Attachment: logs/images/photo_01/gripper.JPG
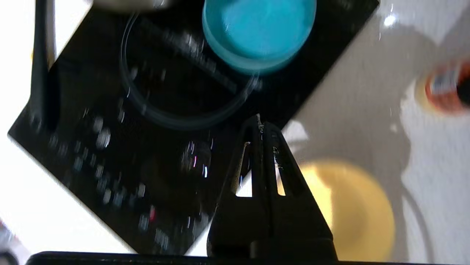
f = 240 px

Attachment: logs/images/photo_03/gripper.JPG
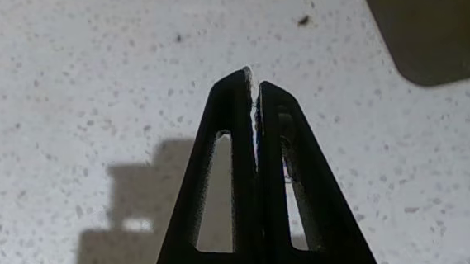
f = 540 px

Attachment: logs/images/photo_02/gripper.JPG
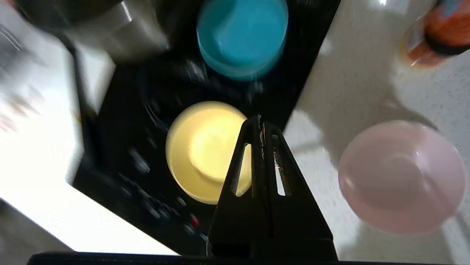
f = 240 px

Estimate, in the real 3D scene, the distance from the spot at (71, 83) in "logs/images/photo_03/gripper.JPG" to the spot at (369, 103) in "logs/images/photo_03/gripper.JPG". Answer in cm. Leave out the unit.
16.7
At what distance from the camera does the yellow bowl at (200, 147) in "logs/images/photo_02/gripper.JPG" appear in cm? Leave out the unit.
34.4
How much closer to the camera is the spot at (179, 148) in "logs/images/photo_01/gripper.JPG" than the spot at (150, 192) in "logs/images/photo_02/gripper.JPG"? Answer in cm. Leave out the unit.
6.6
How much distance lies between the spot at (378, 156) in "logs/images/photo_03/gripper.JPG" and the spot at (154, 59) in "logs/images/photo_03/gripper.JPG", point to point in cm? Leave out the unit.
13.4
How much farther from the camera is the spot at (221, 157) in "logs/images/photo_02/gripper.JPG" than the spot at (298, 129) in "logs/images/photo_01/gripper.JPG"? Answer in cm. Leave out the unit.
4.6
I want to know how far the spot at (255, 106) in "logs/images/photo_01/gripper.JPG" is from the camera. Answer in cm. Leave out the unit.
29.8
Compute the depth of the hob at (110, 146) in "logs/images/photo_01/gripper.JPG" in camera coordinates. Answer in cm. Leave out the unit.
31.1
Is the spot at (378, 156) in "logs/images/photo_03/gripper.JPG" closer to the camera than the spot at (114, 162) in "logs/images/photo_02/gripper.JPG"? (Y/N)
Y.
